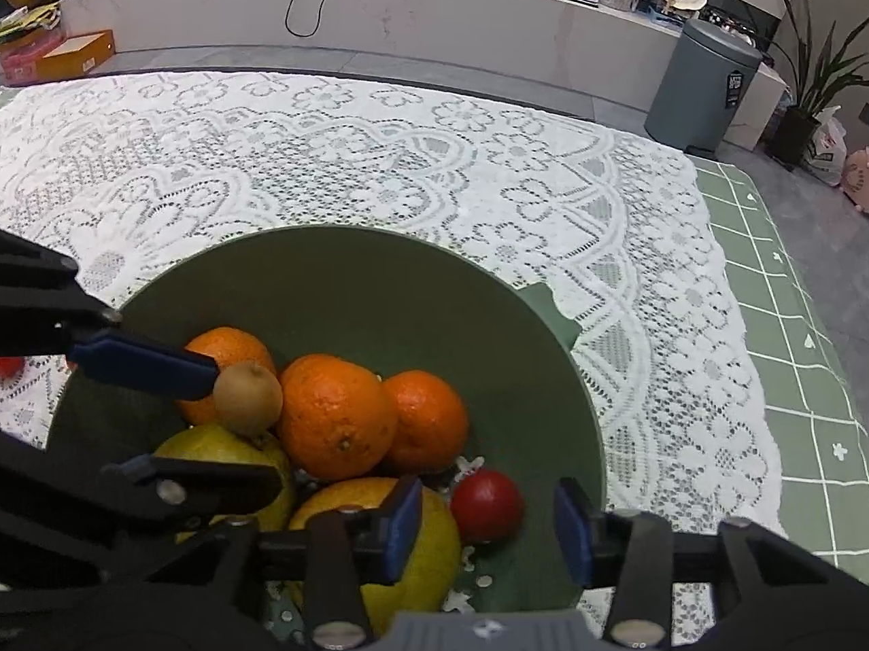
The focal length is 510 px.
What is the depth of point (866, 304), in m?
1.185
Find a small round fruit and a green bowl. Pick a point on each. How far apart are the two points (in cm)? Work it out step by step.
Small round fruit: pixel (430, 433), depth ≈ 20.7 cm
Green bowl: pixel (381, 301), depth ≈ 22.0 cm
Difference across the image ≈ 6.1 cm
Depth difference = 22.0 - 20.7 = 1.3 cm
Straight-line distance = √(difference across the image² + depth difference²) = √(6.1² + 1.3²) = 6.2 cm
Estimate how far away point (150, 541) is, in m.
0.090
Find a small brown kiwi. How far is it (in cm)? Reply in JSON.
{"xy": [245, 390], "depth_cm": 15.4}
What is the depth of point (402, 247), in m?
0.208
